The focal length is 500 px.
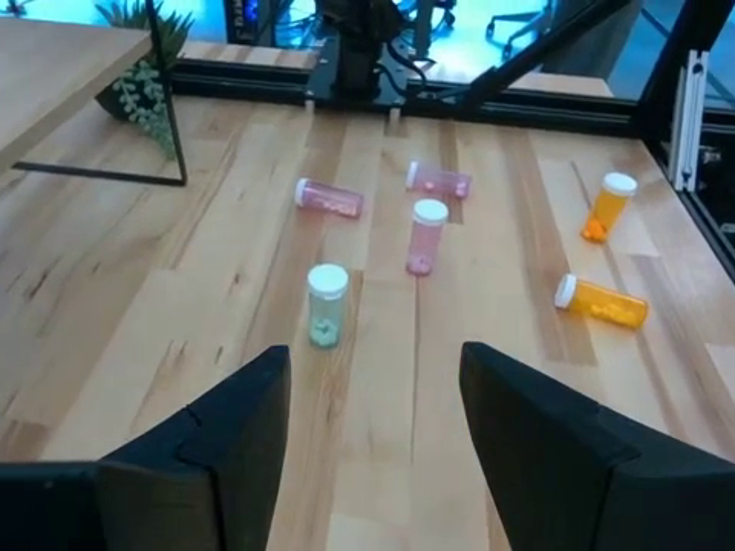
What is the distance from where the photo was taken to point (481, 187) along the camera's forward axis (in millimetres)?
533

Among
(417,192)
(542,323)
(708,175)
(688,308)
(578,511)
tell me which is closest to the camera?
(578,511)

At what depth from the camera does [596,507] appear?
0.063 metres

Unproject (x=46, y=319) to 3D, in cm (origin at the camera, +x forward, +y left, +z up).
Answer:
(35.2, 24.1, -3.3)

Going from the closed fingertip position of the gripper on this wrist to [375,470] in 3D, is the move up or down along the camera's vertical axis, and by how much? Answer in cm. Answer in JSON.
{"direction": "down", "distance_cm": 9.7}

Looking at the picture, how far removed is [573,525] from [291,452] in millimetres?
255

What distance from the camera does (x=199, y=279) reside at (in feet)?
1.303

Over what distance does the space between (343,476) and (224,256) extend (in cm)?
21.6

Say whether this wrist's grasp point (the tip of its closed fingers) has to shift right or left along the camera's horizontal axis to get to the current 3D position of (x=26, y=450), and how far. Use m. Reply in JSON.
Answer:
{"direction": "left", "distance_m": 0.207}

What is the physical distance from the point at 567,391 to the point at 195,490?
0.060 metres

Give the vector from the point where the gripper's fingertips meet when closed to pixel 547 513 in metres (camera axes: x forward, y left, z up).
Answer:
(-0.036, -0.025, -0.015)

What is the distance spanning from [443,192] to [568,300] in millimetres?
175

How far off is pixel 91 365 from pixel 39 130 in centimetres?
15.6

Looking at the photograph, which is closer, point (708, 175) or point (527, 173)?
point (527, 173)

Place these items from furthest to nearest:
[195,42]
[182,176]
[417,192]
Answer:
1. [195,42]
2. [417,192]
3. [182,176]

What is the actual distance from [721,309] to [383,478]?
12.81 inches

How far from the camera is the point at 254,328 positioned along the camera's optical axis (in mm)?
367

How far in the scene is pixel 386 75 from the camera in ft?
2.132

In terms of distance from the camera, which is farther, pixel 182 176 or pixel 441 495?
pixel 182 176

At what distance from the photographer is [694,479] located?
48 millimetres

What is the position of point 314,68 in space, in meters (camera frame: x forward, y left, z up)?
(0.655, 0.071, 0.275)

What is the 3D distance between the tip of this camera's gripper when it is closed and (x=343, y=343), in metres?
0.257

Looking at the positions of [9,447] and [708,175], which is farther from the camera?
[708,175]

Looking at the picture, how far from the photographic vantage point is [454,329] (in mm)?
385

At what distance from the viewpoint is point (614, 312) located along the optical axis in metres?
0.397

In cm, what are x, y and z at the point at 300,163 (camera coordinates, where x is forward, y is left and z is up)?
(53.7, 7.3, 12.2)

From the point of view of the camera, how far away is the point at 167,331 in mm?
356
